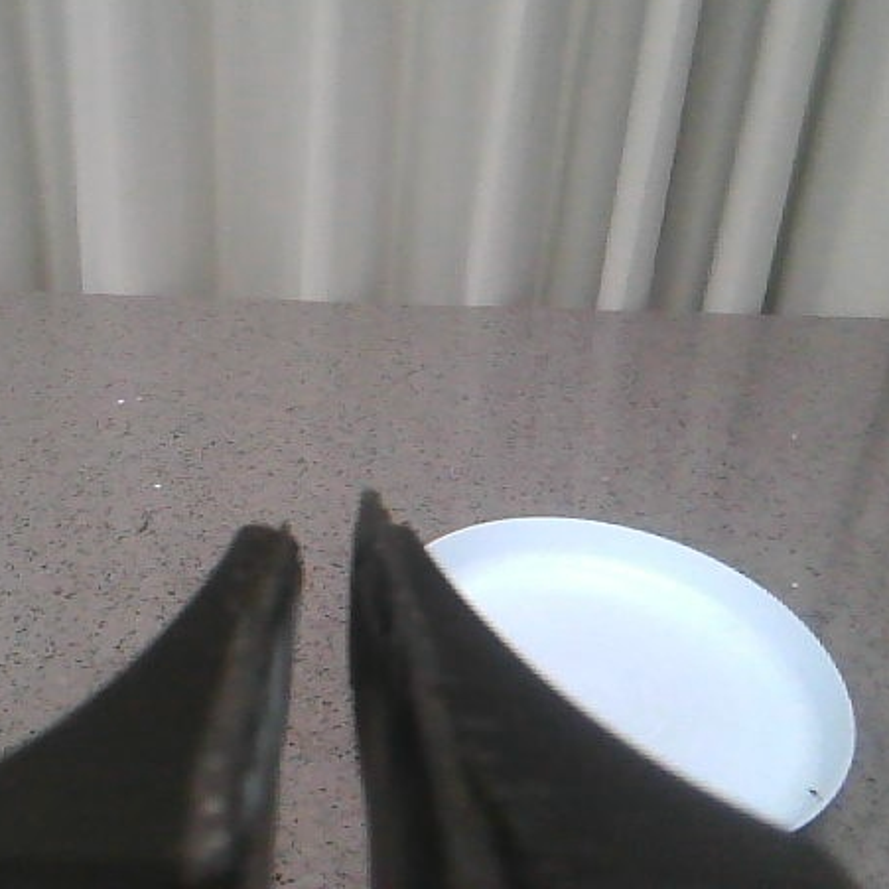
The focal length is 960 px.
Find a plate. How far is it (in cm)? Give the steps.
Position in the image: (647, 631)
Edge pixels: (490, 522), (847, 772)
Size in pixels = √((847 − 490)² + (772 − 522)²) = 436 px
True size ≈ 17.5 cm
Depth = focal length × true size ÷ size in pixels = 960 × 17.5 ÷ 436 = 38.5 cm
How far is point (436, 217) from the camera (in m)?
0.77
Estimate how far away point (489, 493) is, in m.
0.53
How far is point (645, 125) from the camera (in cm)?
71.9
